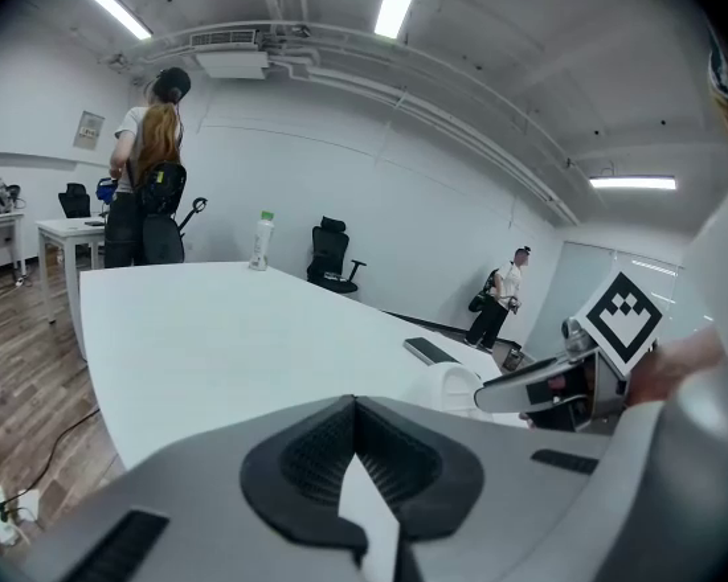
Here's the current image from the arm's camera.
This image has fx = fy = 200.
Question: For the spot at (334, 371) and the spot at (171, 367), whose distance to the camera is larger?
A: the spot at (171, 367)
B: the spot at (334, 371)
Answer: B

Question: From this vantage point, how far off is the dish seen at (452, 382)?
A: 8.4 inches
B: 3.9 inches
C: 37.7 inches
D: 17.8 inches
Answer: A

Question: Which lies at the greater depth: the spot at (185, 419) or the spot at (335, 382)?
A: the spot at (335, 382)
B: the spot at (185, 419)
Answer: A

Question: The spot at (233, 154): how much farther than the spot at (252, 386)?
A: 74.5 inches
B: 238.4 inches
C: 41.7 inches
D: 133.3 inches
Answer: A

